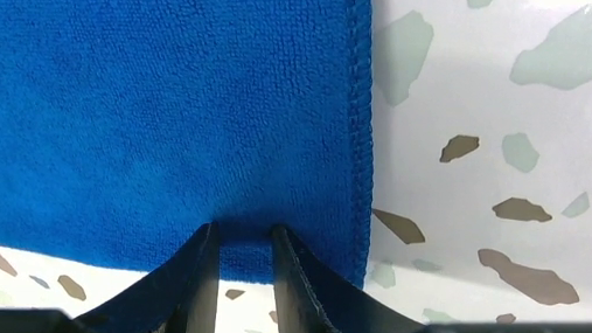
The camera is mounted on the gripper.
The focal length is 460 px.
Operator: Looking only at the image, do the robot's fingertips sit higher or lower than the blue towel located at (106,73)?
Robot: lower
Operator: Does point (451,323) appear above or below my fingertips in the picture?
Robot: below
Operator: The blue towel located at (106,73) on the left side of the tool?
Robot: yes
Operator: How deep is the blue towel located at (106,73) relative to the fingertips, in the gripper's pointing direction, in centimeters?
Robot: 2.4 centimeters
